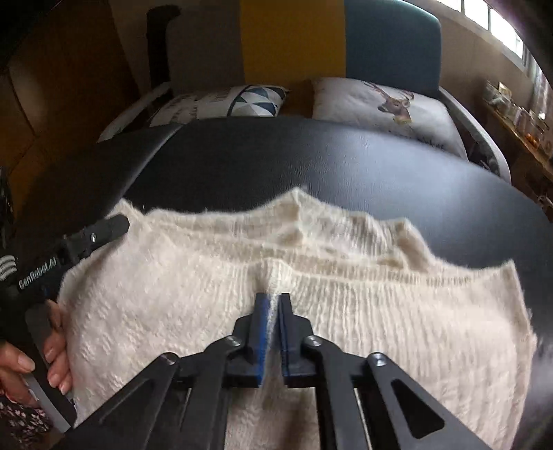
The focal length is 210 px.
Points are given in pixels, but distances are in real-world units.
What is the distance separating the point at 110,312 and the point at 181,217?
0.108m

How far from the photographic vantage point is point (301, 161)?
24.2cm

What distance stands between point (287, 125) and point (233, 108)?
0.340m

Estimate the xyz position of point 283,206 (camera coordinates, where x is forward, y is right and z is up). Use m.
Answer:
(0.186, 0.011, 0.032)

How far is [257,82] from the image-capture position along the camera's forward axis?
0.643 meters

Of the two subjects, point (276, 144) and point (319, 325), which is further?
point (276, 144)

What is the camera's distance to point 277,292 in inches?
5.22

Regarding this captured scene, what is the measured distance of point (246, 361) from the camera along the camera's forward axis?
74 millimetres

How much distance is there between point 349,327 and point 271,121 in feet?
1.021

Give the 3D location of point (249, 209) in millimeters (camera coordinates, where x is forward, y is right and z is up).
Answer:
(210, -22, 33)

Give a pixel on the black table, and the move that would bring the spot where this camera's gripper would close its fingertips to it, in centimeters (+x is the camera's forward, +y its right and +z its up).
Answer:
(380,172), offset (9.2, 12.8, 12.0)

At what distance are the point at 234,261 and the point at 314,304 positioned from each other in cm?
6.7

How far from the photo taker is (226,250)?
165mm

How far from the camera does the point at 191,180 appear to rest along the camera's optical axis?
0.816ft

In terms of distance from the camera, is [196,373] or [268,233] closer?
[196,373]

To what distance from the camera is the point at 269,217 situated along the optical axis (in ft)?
0.595

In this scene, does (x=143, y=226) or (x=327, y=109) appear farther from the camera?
(x=327, y=109)

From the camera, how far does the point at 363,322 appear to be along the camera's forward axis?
0.401ft
